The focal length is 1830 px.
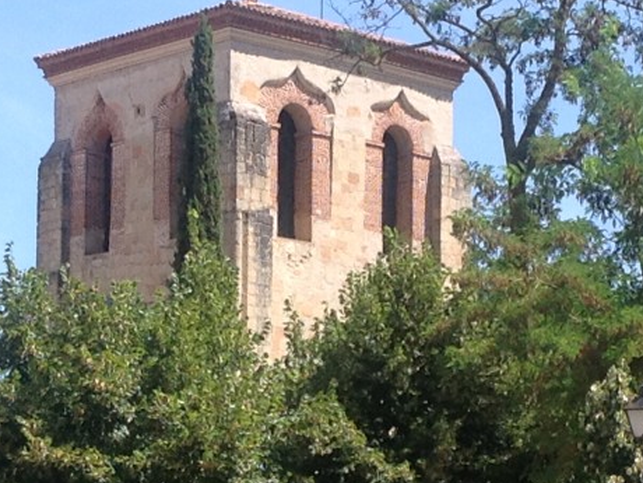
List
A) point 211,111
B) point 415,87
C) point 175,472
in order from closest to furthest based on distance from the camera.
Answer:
point 175,472 < point 211,111 < point 415,87

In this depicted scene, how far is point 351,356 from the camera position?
3023 centimetres

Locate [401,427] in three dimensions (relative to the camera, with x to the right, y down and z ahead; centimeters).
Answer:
(131, 302, 2970)

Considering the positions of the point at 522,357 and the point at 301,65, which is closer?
the point at 522,357

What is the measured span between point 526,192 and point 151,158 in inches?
996

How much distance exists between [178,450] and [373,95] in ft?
110

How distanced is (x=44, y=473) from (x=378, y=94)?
33576mm

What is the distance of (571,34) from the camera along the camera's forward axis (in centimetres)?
4279

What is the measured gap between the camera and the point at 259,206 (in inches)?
2096

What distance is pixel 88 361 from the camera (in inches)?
1031

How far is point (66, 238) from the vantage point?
58.5 metres

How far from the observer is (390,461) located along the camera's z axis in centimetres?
2871

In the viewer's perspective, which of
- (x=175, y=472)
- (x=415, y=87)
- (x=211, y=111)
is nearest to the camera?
(x=175, y=472)

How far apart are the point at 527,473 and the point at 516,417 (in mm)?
917

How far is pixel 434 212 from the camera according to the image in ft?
195

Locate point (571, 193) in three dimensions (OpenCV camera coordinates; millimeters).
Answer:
(4295, -816, 31633)

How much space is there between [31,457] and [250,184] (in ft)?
92.5

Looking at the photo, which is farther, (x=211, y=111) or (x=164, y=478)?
(x=211, y=111)

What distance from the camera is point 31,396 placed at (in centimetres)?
2659

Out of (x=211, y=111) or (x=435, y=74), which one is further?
(x=435, y=74)

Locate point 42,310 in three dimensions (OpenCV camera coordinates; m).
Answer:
(-4.18, 1.03, 27.53)

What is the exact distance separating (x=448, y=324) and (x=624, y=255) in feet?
10.0

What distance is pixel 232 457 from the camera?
25.8 metres
